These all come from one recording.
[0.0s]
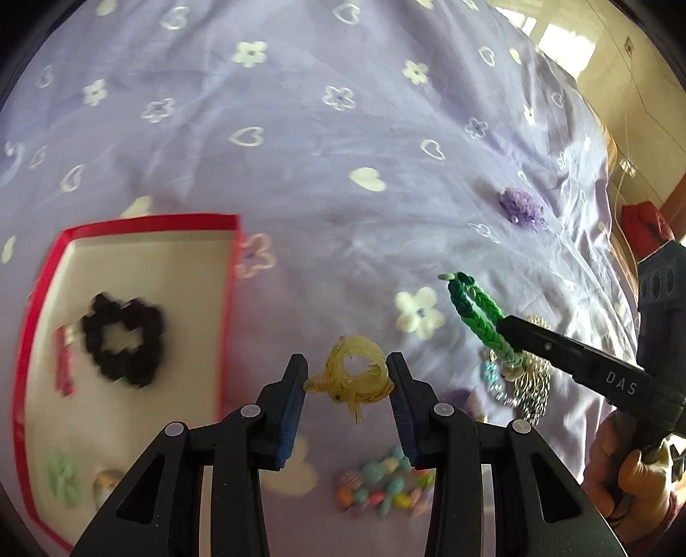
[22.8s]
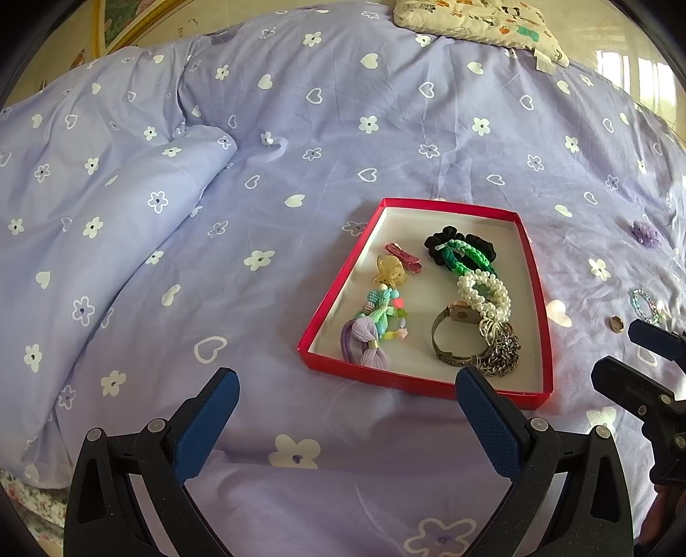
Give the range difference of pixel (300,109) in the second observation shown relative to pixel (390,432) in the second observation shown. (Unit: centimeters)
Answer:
Estimated 30.1cm.
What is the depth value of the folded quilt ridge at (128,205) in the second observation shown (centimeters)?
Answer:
Maybe 34.2cm.
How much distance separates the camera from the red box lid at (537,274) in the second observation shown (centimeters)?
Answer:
I'd say 23.2cm.
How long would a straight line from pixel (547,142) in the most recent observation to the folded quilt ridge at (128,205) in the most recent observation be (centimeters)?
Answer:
About 86.5cm apart.
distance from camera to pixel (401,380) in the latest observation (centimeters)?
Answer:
I'd estimate 19.8cm.
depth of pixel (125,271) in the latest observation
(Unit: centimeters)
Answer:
I'd say 34.5cm.
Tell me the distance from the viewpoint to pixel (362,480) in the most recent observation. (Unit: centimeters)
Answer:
About 14.1cm from the camera.
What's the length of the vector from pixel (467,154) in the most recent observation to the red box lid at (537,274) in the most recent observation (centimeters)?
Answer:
Approximately 34.9cm.
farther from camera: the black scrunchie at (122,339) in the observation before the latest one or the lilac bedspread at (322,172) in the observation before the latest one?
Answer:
Farther: the lilac bedspread
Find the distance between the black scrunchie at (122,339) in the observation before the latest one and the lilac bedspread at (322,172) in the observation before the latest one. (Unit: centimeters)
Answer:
That's roughly 22.3cm.
